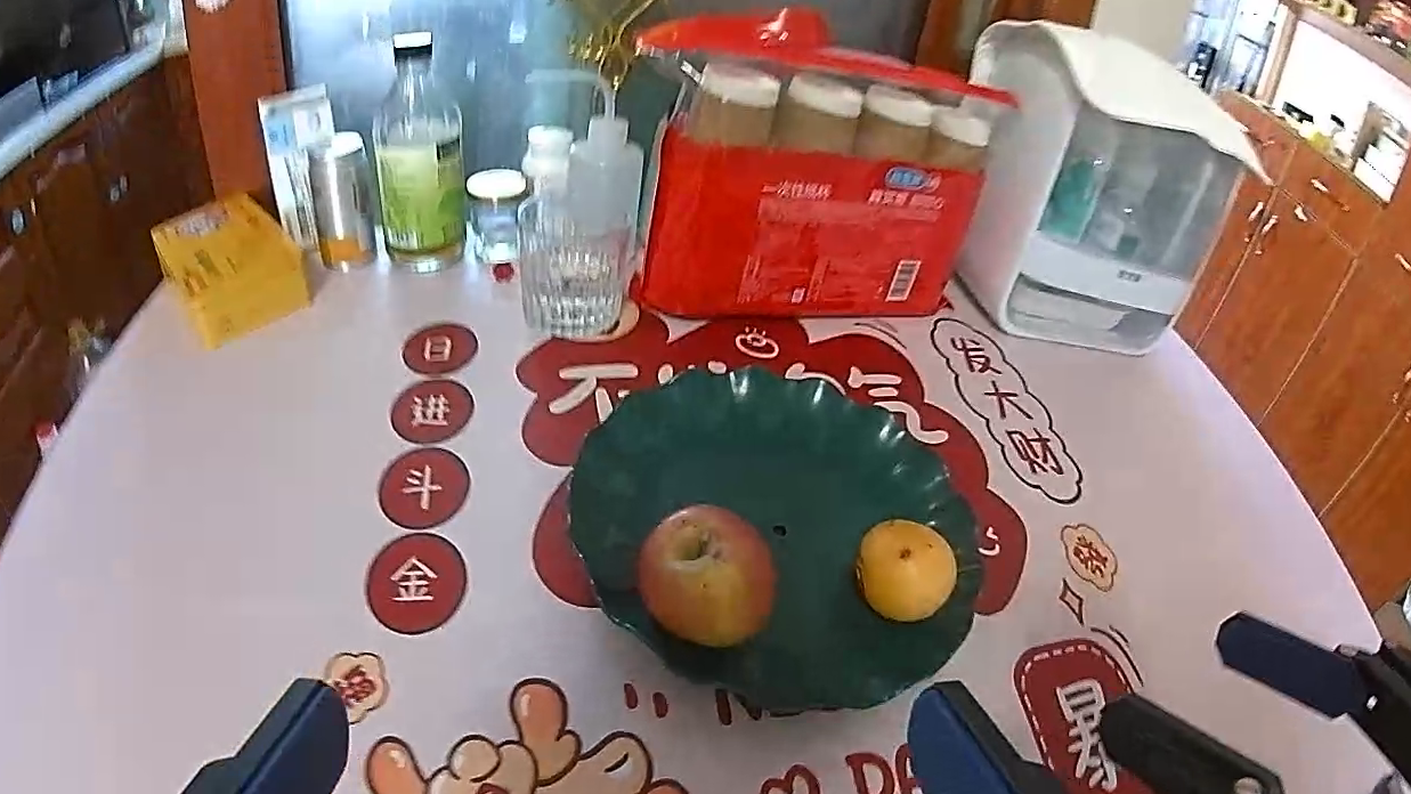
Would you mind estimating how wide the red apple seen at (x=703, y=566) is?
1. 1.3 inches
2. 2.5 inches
2.
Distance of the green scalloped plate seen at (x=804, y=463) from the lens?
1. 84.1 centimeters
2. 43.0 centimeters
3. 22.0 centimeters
2.
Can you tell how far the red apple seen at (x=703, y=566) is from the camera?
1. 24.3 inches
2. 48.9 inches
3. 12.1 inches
3.
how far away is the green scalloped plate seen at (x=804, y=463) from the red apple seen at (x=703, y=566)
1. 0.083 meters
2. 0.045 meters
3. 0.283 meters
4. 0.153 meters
4.
